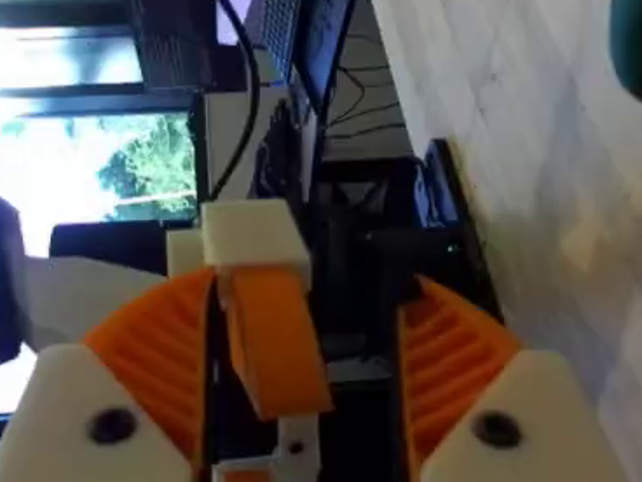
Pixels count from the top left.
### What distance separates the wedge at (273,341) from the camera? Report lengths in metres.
0.140 metres

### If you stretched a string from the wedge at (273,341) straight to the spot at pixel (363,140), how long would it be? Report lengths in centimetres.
240.3 centimetres

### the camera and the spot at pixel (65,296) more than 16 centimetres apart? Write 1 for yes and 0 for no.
1

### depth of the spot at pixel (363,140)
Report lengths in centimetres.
250.1 centimetres

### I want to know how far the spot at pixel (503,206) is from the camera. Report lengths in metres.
0.400 metres

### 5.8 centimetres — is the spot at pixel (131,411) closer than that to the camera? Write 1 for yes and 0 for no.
0

